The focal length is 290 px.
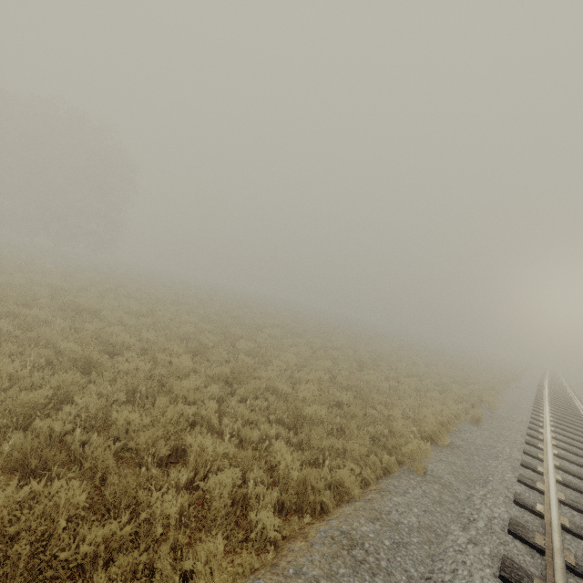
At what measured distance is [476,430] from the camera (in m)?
8.62

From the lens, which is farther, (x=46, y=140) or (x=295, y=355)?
(x=46, y=140)

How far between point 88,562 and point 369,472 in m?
4.22

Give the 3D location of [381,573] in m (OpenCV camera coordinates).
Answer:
(0.93, 2.94, 3.04)

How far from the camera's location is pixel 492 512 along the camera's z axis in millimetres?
4398

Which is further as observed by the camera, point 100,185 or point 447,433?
point 100,185

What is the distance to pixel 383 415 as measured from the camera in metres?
8.80

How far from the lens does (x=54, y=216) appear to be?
102ft

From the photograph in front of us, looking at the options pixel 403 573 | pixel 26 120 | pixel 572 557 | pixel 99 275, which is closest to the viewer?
pixel 403 573

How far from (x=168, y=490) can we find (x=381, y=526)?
2.81 m

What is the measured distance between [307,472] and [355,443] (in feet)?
6.10

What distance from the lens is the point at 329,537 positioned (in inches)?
136

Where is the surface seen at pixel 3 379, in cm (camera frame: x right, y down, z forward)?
(-486, 148, 492)

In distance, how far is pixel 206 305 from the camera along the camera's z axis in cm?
2106

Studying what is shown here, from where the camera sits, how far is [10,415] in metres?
4.20

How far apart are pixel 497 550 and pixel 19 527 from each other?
5231mm

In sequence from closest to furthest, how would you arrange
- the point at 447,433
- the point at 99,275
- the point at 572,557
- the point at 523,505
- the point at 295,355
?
1. the point at 572,557
2. the point at 523,505
3. the point at 447,433
4. the point at 295,355
5. the point at 99,275

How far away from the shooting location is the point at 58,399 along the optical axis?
516 cm

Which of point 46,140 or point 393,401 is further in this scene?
point 46,140

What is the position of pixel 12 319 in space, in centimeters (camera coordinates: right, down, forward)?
(-805, 80, 841)

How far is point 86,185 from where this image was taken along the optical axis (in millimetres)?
33188

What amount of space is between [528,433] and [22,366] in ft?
43.8

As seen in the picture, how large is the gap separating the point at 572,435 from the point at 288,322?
1723 centimetres
